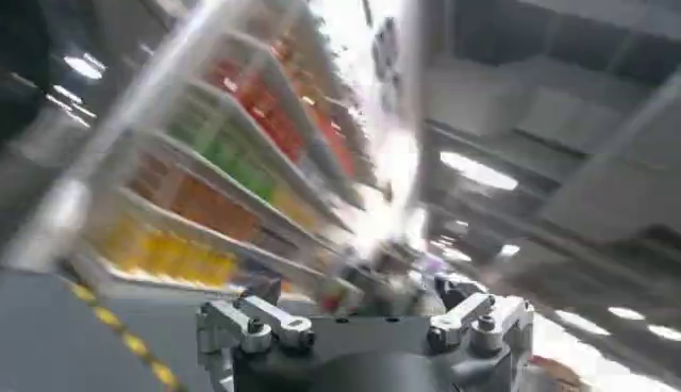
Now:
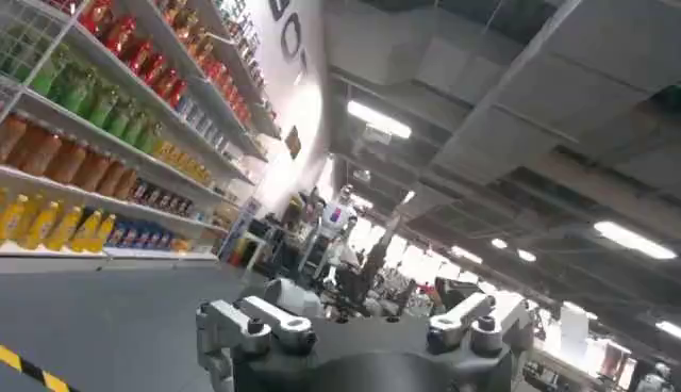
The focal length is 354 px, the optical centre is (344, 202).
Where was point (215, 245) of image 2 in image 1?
[314, 288]
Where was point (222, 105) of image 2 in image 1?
[332, 159]
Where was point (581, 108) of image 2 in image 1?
out of view
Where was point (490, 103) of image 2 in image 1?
[609, 153]
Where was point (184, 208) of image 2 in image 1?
[289, 251]
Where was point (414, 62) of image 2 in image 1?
[517, 112]
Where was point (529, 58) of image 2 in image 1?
[661, 103]
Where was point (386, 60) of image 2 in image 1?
[487, 111]
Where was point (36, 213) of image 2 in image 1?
[183, 251]
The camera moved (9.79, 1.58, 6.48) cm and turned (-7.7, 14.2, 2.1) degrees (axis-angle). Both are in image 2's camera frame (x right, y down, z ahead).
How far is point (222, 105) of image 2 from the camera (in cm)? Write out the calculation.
Same point in image 1: (332, 159)
Lens distortion: small
With the camera's turn undone = (332, 159) rotated by (7.7, -14.2, -2.1) degrees = (237, 109)
Disparity in x = 237 − 222 = 15 px
Pixels from centre = 237 − 344 = -107 px
Depth = (focal length × move right − pixels from centre × move ahead) ÷ disparity = (354 × 9.79 − (-107) × 6.48) ÷ 15 = (3465.66 − (-693.36)) ÷ 15 = 4159.02 ÷ 15 = 277.3 cm
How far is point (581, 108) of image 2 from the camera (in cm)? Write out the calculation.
Same point in image 1: out of view, so can't triangulate
Estimated depth ≈ 319.9 cm
